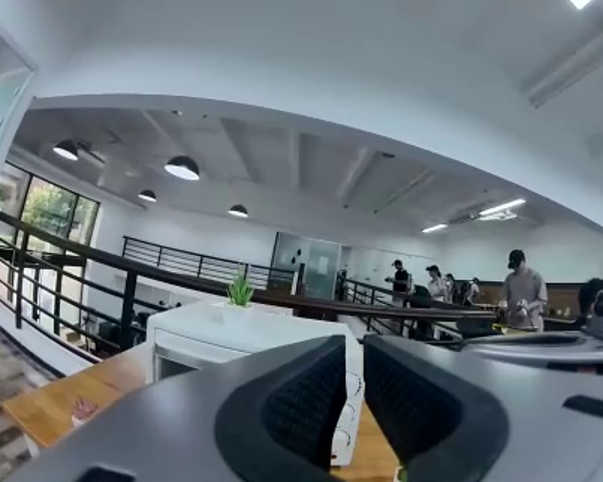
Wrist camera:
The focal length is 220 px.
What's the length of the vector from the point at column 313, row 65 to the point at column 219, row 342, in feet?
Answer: 5.9 ft.
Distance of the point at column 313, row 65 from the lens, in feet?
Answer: 4.7 ft.
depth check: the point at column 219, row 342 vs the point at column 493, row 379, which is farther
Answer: The point at column 219, row 342.
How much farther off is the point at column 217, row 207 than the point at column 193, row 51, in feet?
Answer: 13.5 ft.
